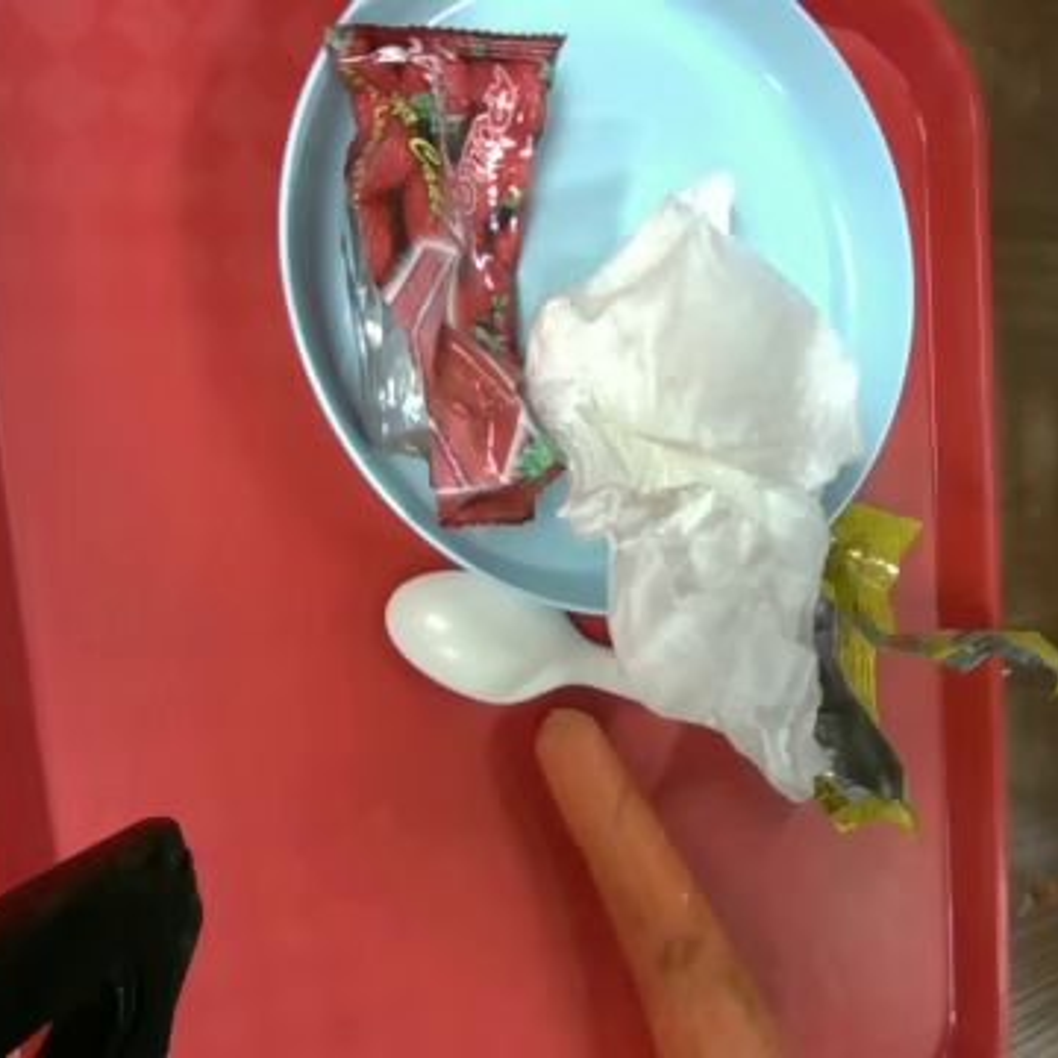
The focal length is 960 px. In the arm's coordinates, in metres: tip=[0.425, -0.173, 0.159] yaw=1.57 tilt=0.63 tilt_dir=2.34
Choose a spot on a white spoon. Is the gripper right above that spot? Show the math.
White spoon: at (492, 645)
Where the gripper would land: (354, 642)
Error right in the image ≈ 0.033 m
Error up in the image ≈ -0.002 m
Image right, in the arm's axes = (cos(yaw), sin(yaw)) = (cos(1.57), sin(1.57)) = (0.001, 1.000)
Image up, in the arm's axes = (-sin(yaw), cos(yaw)) = (-1.000, 0.001)
Move = error right × image right + error up × image up = 0.033 × (0.001, 1.000) + (-0.002) × (-1.000, 0.001) = (0.002, 0.033) m
Target = tip + move = (0.425, -0.173) + (0.002, 0.033) = (0.427, -0.140) m
Length of the move = √(0.002² + 0.033²) = 0.033 m
Lined up (within 0.02 m)? 0.033 ≥ 0.02, so no
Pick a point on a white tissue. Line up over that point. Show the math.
White tissue: at (695, 383)
Where the gripper would land: (354, 642)
Error right in the image ≈ 0.070 m
Error up in the image ≈ 0.065 m
Image right, in the arm's axes = (cos(yaw), sin(yaw)) = (cos(1.57), sin(1.57)) = (0.001, 1.000)
Image up, in the arm's axes = (-sin(yaw), cos(yaw)) = (-1.000, 0.001)
Move = error right × image right + error up × image up = 0.070 × (0.001, 1.000) + 0.065 × (-1.000, 0.001) = (-0.065, 0.070) m
Target = tip + move = (0.425, -0.173) + (-0.065, 0.070) = (0.360, -0.103) m
Length of the move = √((-0.065)² + 0.070²) = 0.096 m
Lined up already (within 0.02 m)? 0.096 ≥ 0.02, so no
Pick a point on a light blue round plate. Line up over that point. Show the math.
Light blue round plate: at (706, 86)
Where the gripper would land: (354, 642)
Error right in the image ≈ 0.097 m
Error up in the image ≈ 0.158 m
Image right, in the arm's axes = (cos(yaw), sin(yaw)) = (cos(1.57), sin(1.57)) = (0.001, 1.000)
Image up, in the arm's axes = (-sin(yaw), cos(yaw)) = (-1.000, 0.001)
Move = error right × image right + error up × image up = 0.097 × (0.001, 1.000) + 0.158 × (-1.000, 0.001) = (-0.158, 0.097) m
Target = tip + move = (0.425, -0.173) + (-0.158, 0.097) = (0.267, -0.076) m
Length of the move = √((-0.158)² + 0.097²) = 0.185 m
Lined up already (within 0.02 m)? 0.185 ≥ 0.02, so no
